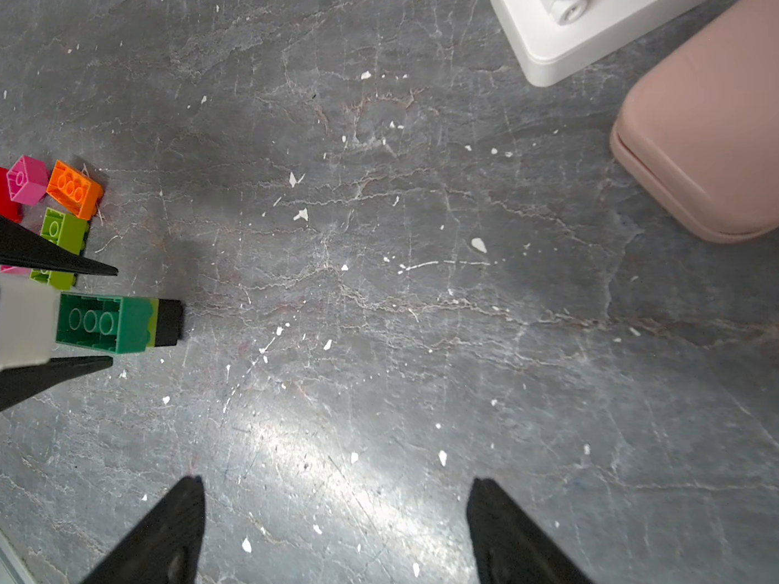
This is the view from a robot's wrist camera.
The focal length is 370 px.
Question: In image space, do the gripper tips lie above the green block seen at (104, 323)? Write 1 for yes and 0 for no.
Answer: 0.

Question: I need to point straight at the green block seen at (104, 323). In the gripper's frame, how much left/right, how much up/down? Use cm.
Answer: Shift 15 cm left and 4 cm down.

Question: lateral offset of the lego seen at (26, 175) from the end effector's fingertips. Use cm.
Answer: 31 cm left, approximately.

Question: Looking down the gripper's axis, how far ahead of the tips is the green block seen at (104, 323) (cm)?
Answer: Looks like 13 cm.

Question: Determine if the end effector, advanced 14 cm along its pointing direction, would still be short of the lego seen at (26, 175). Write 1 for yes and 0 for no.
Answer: 1

